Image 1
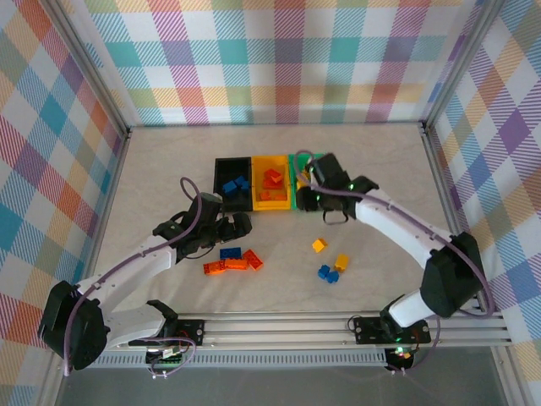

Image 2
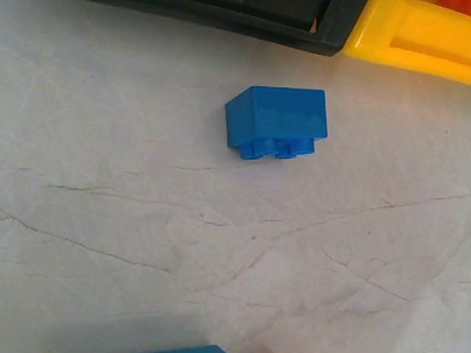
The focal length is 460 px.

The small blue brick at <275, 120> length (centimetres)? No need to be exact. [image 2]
4
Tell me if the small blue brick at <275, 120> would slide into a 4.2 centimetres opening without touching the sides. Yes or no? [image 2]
Yes
